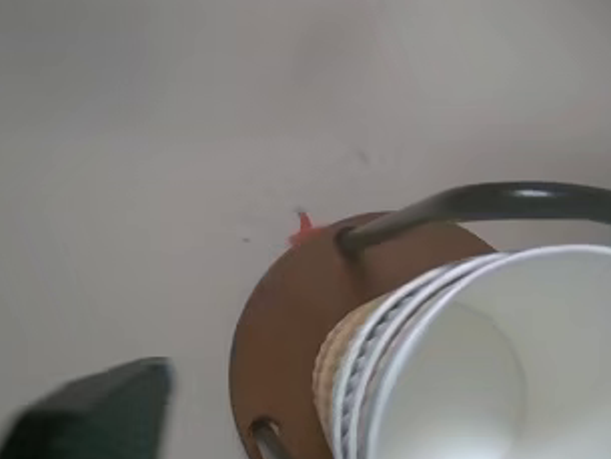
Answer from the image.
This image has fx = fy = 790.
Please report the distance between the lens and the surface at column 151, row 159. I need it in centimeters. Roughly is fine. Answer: It's roughly 25 cm from the lens.
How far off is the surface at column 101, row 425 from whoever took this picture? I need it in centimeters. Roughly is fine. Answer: Approximately 8 cm.
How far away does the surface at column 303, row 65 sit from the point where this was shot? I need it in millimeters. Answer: Roughly 260 mm.
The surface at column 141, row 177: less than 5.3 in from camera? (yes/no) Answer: No
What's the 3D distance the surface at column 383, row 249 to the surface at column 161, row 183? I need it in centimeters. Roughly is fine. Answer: About 7 cm apart.
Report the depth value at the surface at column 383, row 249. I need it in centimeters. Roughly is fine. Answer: Depth: 26 cm.
